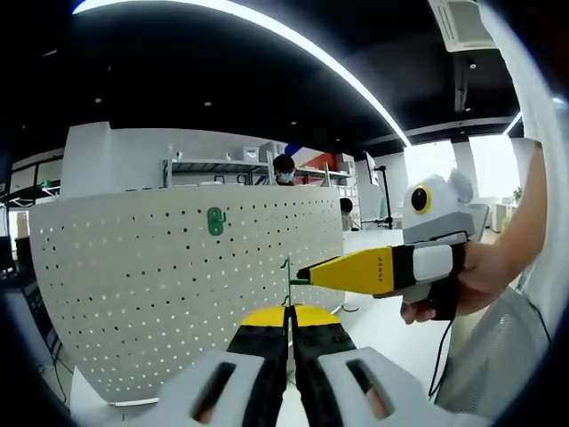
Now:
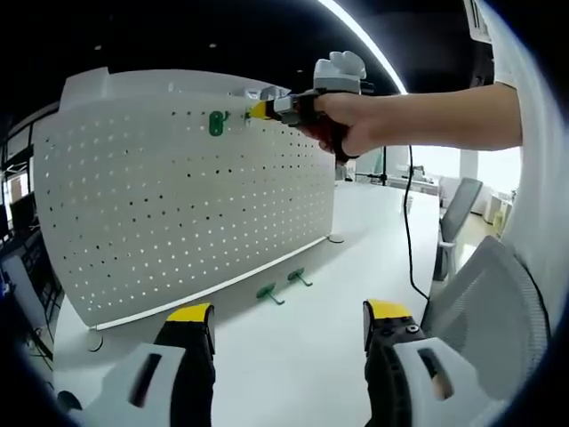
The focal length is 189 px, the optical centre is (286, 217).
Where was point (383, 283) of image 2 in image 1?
[402, 348]
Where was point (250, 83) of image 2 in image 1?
[248, 140]
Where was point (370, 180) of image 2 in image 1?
[376, 225]
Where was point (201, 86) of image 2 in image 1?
[200, 145]
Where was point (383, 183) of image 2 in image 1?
[389, 226]
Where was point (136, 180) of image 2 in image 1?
[140, 286]
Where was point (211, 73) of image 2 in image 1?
[208, 131]
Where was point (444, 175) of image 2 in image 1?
hidden
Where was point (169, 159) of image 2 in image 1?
[171, 264]
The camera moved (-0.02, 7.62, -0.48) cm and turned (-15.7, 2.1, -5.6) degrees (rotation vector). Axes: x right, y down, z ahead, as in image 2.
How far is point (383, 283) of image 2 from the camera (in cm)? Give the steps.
Match in image 1: (402, 348)
Lens distortion: too large to triangulate
Depth ≈ 35.9 cm
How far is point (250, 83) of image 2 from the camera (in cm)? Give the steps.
Match in image 1: (248, 140)
Lens distortion: too large to triangulate
Depth ≈ 267.1 cm
